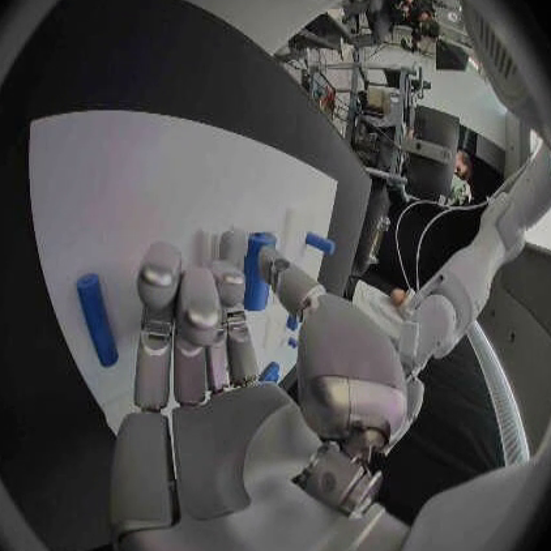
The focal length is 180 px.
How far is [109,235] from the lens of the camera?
0.230 ft

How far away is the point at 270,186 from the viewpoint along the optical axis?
0.166 m

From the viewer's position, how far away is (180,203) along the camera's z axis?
0.335 ft

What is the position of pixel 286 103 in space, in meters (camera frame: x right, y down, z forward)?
(0.014, -0.141, 0.148)

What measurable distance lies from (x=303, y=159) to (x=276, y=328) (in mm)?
201

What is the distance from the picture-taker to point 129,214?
7.8 cm

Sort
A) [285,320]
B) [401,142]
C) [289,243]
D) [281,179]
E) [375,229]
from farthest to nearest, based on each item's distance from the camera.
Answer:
[375,229], [401,142], [285,320], [289,243], [281,179]

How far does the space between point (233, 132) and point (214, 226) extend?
63 millimetres

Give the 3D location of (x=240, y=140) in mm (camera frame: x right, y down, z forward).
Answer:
(-26, -87, 123)

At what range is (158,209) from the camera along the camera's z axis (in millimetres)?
91

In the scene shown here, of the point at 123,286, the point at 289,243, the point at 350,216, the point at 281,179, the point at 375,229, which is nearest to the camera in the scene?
the point at 123,286

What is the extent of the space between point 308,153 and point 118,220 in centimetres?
21.3

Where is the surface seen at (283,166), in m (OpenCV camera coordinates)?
(0.010, -0.092, 0.172)

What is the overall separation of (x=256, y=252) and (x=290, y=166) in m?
0.095

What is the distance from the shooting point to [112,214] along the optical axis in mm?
69

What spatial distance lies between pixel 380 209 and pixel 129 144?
1.535m

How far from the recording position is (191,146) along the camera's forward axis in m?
0.095

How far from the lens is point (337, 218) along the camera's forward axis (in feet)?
1.178

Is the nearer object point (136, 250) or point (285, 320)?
point (136, 250)

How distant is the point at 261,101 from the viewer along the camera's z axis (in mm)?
126

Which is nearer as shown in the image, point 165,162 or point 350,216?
point 165,162

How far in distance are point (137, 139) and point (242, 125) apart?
3.21 inches
